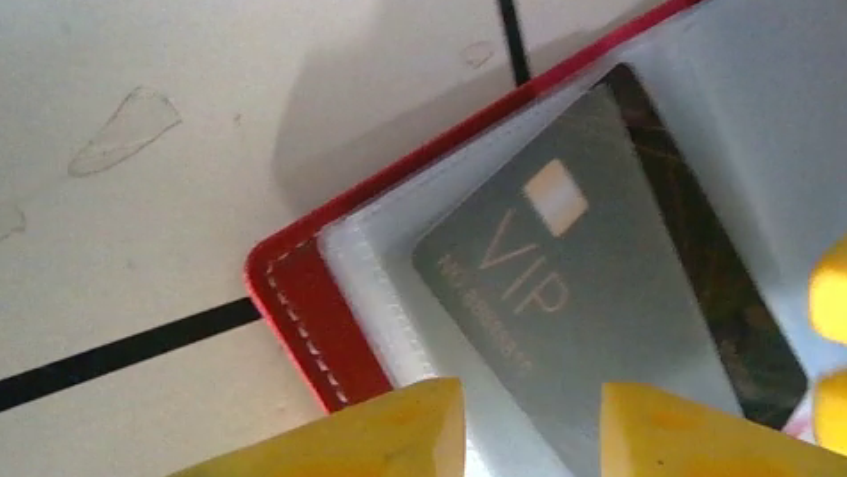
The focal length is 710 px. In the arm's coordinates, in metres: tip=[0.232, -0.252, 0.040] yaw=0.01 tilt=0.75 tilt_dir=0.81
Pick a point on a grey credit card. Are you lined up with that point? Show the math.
Grey credit card: pixel (552, 266)
Going straight down, the gripper lands at: (461, 382)
Error right in the picture ≈ 0.017 m
Error up in the picture ≈ 0.017 m
Picture right, in the arm's axes = (cos(yaw), sin(yaw)) = (cos(0.01), sin(0.01)) = (1.000, 0.010)
Picture up, in the arm's axes = (-sin(yaw), cos(yaw)) = (-0.010, 1.000)
Move = error right · picture right + error up · picture up = 0.017 · (1.000, 0.010) + 0.017 · (-0.010, 1.000) = (0.017, 0.017) m
Goal = tip + move = (0.232, -0.252) + (0.017, 0.017) = (0.249, -0.235) m
Length of the move = √(0.017² + 0.017²) = 0.024 m
Lined up (within 0.02 m)? 0.024 ≥ 0.02, so no
